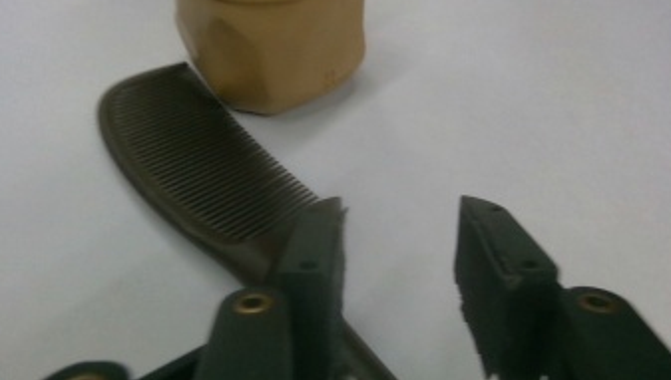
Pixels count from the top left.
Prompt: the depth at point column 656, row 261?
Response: Roughly 7.4 in

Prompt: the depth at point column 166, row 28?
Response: Roughly 8.8 in

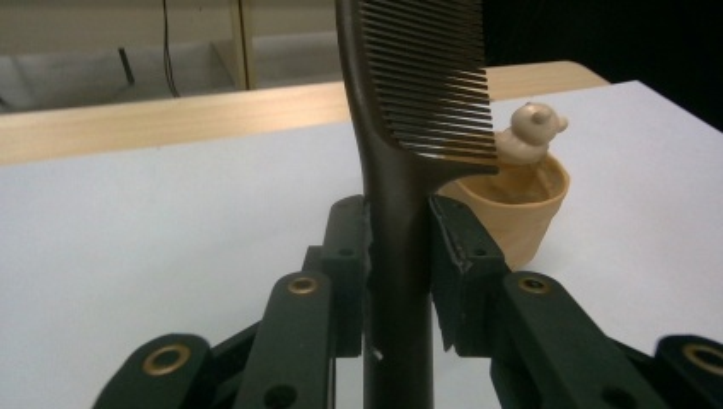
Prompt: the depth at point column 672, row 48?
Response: Roughly 34.1 in

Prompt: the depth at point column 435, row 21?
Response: Roughly 4.0 in

